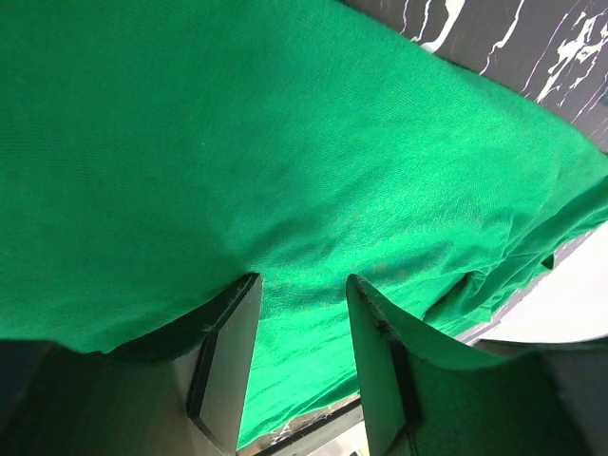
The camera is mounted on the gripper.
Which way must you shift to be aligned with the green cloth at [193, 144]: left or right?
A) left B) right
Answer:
A) left
